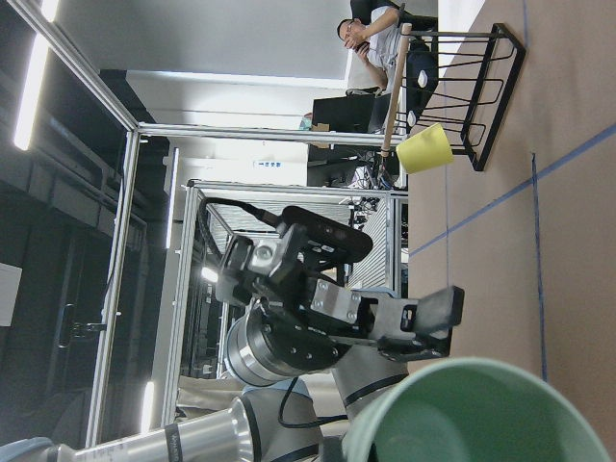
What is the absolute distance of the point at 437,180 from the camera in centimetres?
113.3

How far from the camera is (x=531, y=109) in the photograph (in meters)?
0.646

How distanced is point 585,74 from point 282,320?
45.5 centimetres

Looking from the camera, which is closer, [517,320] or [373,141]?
[517,320]

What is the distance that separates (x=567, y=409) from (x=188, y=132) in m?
1.514

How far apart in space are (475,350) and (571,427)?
0.704m

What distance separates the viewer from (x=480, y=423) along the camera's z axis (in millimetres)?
202

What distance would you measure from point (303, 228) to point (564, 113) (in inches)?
16.70

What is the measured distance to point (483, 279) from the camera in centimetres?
80.4

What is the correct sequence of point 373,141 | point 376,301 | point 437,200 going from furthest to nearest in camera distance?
1. point 373,141
2. point 437,200
3. point 376,301

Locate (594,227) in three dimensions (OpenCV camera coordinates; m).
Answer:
(0.316, -0.002, 0.492)

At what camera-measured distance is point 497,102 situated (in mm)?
770

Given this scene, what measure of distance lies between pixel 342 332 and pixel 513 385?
0.648 feet

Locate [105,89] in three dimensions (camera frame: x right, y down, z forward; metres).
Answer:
(-0.592, -0.409, 1.292)

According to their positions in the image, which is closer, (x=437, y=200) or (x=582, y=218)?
(x=582, y=218)

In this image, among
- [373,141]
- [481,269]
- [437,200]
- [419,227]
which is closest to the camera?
[481,269]

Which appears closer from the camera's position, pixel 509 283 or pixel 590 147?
pixel 590 147

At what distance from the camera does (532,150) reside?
638mm

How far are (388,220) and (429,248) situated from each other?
36.14 inches

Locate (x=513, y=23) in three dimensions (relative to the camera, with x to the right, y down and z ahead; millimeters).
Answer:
(329, -332, 716)

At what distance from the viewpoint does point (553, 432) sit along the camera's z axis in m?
0.178

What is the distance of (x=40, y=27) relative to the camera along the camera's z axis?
3.369 feet

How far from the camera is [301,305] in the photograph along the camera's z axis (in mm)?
362
